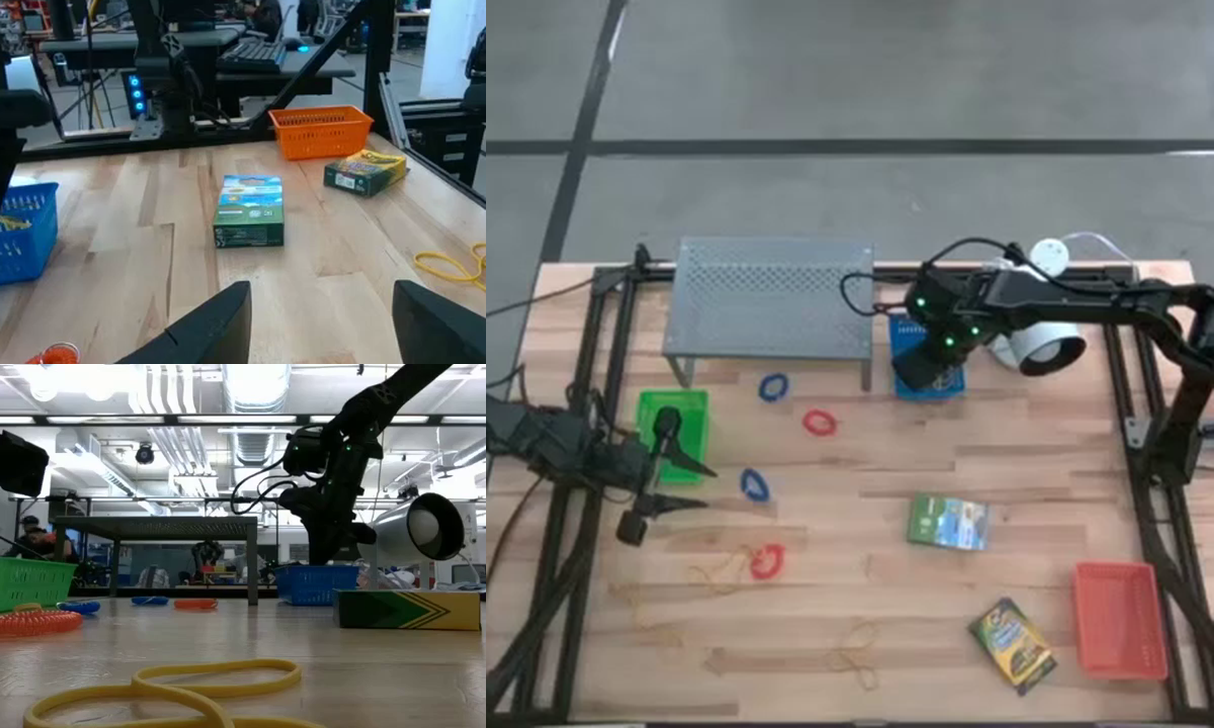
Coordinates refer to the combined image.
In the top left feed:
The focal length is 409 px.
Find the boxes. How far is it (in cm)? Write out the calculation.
Pixel: (248, 209)
Edges: (216, 211), (284, 211)
Apparent size = 284 - 216 = 68 px
Real size: about 7.3 cm
Depth = focal length * real size / apparent size = 409 * 7.3 / 68 = 43.9 cm
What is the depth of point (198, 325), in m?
0.08
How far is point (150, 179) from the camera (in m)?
0.60
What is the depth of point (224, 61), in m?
1.04
